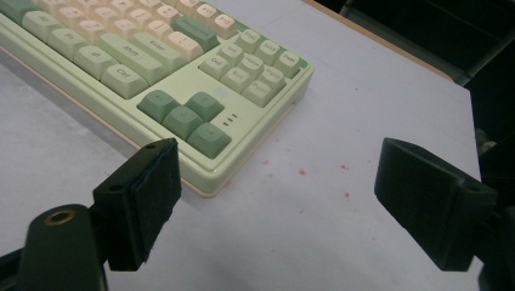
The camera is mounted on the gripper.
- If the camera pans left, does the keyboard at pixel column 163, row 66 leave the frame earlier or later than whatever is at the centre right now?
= later
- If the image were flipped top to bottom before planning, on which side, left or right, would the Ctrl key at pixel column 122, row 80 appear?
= left
